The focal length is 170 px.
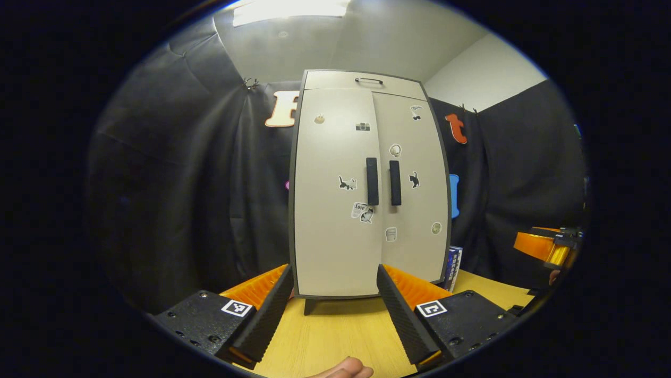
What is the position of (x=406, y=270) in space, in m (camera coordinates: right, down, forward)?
(0.230, 0.298, 0.454)

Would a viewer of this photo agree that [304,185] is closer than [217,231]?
Yes

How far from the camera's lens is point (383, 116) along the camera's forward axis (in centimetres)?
54.5

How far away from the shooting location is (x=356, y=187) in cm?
48.2

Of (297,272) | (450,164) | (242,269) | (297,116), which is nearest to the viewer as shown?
(297,272)

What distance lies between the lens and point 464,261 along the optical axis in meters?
0.839

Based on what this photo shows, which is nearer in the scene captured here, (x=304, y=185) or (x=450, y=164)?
(x=304, y=185)

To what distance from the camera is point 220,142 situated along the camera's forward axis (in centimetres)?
65.4

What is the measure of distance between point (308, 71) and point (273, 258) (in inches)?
41.59

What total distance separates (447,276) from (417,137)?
1.974 feet

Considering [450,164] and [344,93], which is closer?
[344,93]

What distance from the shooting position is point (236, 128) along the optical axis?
2.584 ft

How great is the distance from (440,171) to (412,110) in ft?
0.975

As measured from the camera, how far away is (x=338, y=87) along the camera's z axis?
567mm

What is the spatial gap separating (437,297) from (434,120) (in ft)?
2.332

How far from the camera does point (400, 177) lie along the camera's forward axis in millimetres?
474

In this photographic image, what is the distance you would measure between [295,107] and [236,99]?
0.376m

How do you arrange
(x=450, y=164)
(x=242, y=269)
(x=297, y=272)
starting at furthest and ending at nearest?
(x=450, y=164) → (x=242, y=269) → (x=297, y=272)

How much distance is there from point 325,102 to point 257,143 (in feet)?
1.602

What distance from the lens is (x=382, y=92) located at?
0.572 meters

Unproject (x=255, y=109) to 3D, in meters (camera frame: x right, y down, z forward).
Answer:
(-0.488, -0.557, 0.853)

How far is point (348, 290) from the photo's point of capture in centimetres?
42.7

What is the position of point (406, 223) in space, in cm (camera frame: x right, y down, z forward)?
(22.0, 12.0, 48.1)
